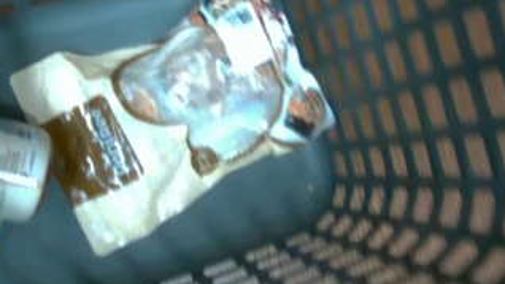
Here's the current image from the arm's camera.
Query: What's the overall length of the white label @ column 239, row 24? Answer in a sentence.
Result: The length of the white label @ column 239, row 24 is about 51 millimetres.
Query: Jaw opening for the white label @ column 239, row 24? Answer in a sentence.
Result: The true width of the white label @ column 239, row 24 is 33 millimetres.
Query: Give the depth of the white label @ column 239, row 24 relative to the camera. Answer in a sentence.
Result: By my estimate, the white label @ column 239, row 24 is 417 millimetres from the camera.
